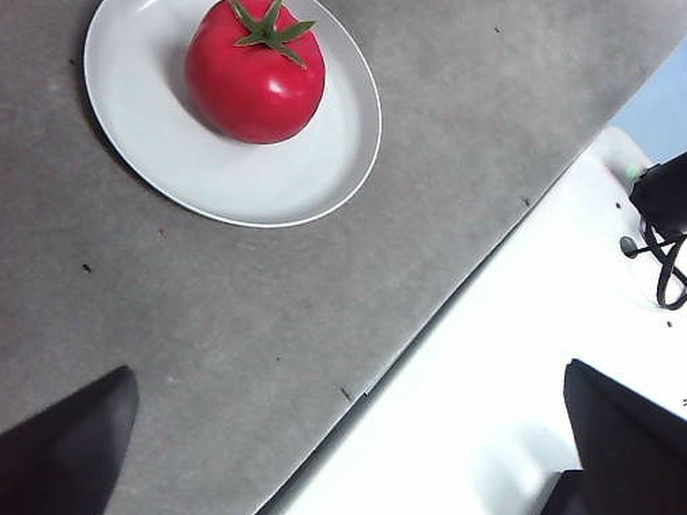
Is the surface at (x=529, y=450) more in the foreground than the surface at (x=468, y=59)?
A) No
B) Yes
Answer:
B
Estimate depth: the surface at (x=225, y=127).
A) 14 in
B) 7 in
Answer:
A
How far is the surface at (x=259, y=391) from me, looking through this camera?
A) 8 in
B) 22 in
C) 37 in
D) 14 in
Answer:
D
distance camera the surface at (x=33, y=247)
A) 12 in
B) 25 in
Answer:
A
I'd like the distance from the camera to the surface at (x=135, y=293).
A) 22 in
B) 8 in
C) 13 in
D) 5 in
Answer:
C
